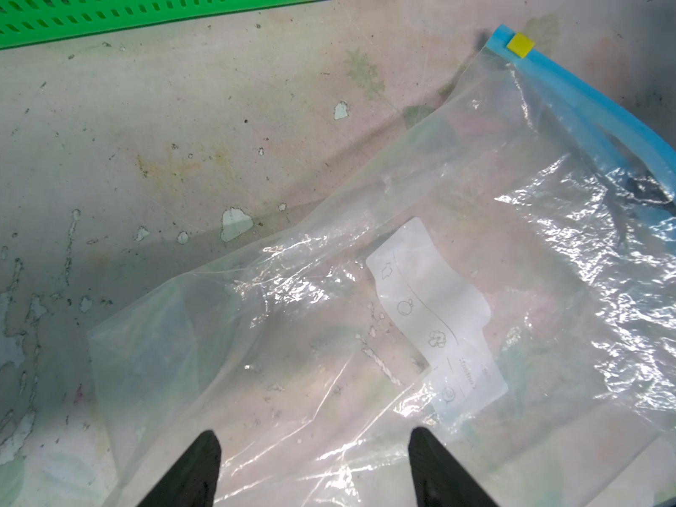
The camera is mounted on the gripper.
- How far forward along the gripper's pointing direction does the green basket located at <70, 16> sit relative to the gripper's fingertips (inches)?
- 5.2 in.
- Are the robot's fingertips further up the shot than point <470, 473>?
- Yes.
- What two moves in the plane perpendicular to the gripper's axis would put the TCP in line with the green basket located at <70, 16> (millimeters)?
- Left: 131 mm, up: 134 mm.
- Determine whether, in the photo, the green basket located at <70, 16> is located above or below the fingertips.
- Above.
